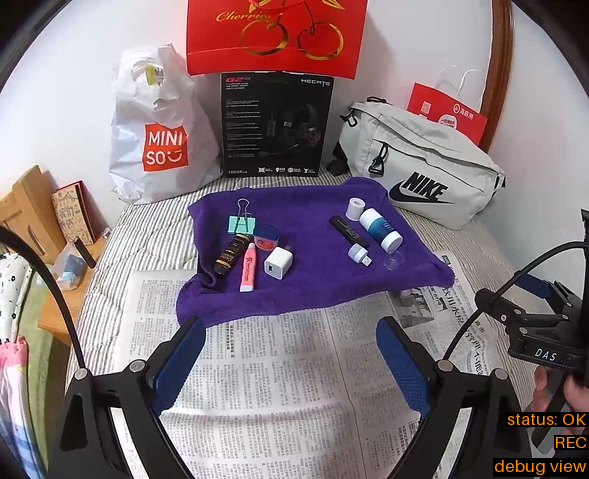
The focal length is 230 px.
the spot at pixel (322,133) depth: 414mm
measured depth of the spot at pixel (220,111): 377mm
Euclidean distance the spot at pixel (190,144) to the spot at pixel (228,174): 143mm
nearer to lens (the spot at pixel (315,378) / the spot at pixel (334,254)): the spot at pixel (315,378)
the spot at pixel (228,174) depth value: 457mm
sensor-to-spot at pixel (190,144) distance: 318mm
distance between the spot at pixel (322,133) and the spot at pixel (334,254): 263mm
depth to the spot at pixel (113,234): 332mm
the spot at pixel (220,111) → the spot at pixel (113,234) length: 323mm
